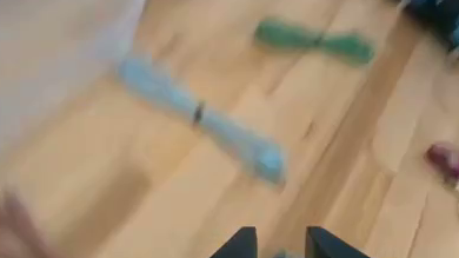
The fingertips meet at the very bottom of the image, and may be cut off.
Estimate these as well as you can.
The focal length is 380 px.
### If I wanted my jaws lined up with the white bin located at [32, 31], how far would I slide sideways?
Left 7.4 inches.

### remaining TCP advance to the white bin located at [32, 31]?
9.2 inches.

### Estimate the vertical offset, in the gripper frame, from the end-effector axis to the white bin located at [32, 31].
Up 2.5 inches.

